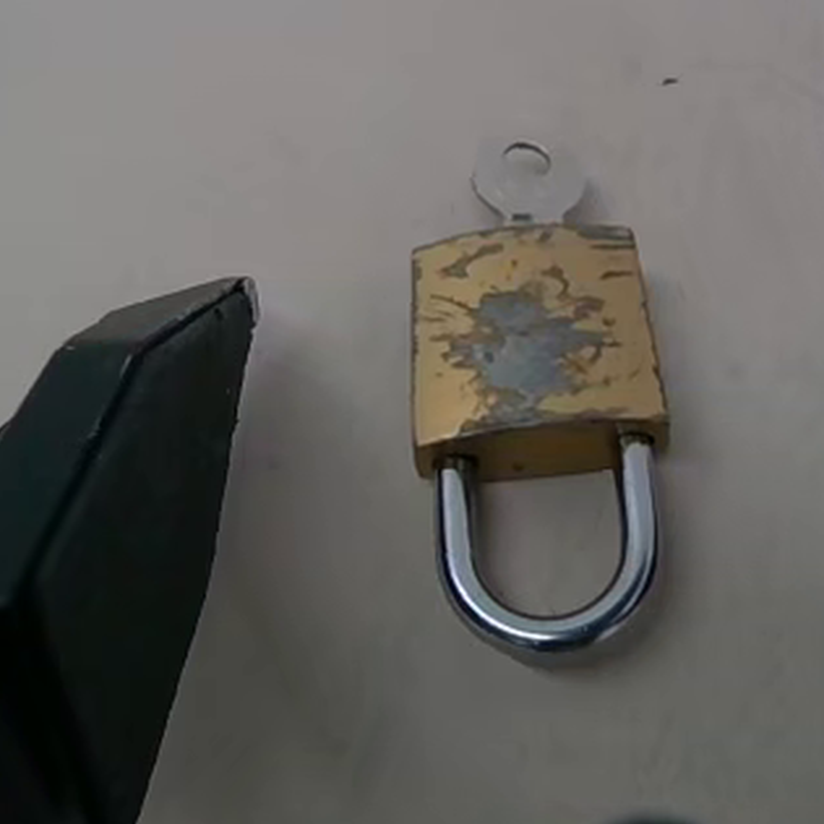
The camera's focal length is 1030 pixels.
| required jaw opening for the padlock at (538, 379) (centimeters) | 2.4 |
